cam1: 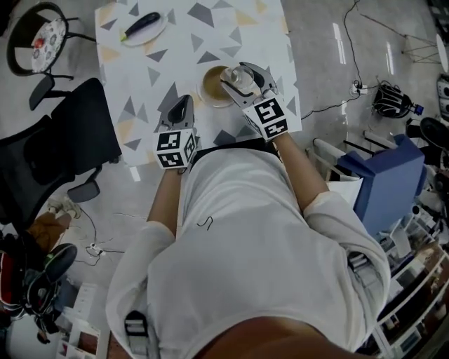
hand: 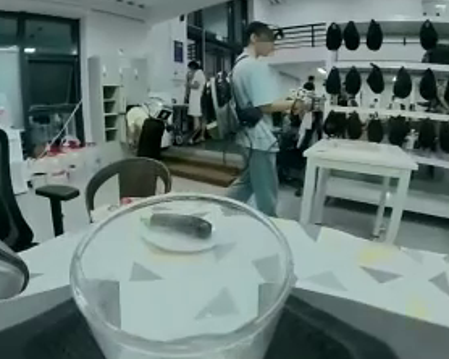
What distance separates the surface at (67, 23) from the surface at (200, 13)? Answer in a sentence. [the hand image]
Taking depth into account, the surface at (67, 23) and the surface at (200, 13) are 9.7 ft apart.
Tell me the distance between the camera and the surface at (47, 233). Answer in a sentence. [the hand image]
The surface at (47, 233) has a depth from the camera of 5.9 ft.
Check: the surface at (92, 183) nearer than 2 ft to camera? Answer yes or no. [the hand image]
No.
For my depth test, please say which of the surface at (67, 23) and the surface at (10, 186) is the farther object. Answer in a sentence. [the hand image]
Between the surface at (67, 23) and the surface at (10, 186), the one lying at greater depth is the surface at (67, 23).
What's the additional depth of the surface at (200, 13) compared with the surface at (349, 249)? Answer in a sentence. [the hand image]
The range offset of the surface at (200, 13) beyond the surface at (349, 249) is 14.2 ft.
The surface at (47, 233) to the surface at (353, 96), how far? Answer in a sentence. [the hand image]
The direct distance between the surface at (47, 233) and the surface at (353, 96) works out to 9.9 ft.
